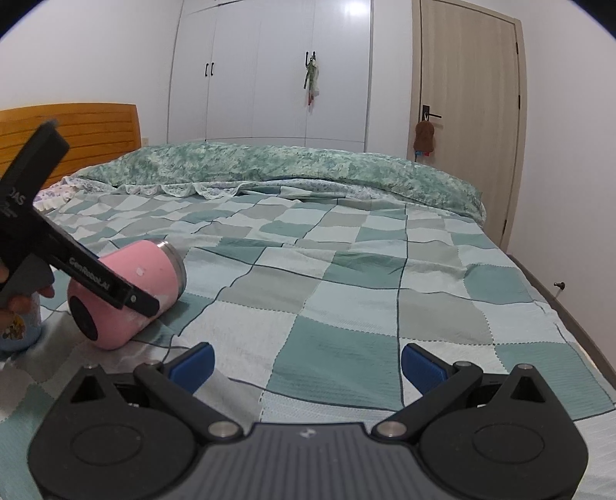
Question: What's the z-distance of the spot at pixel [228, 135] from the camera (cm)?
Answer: Roughly 203.3 centimetres.

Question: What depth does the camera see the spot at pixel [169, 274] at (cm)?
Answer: Around 25.7 centimetres.

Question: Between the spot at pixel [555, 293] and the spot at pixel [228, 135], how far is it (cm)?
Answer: Estimated: 257.1 centimetres.

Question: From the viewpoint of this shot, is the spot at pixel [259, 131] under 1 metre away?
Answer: No.

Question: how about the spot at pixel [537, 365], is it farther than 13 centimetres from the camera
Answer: Yes.

